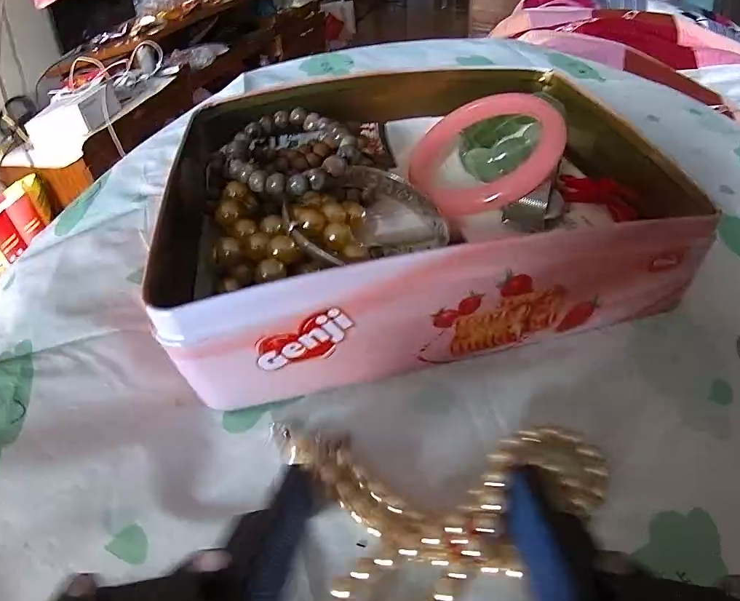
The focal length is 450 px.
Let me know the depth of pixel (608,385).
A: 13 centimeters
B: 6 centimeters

A

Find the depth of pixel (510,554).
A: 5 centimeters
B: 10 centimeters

B

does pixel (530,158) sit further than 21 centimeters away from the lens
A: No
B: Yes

A

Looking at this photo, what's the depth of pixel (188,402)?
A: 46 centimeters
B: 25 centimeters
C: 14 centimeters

C

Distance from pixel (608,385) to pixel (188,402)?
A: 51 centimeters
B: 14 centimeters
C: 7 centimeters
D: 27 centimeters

B

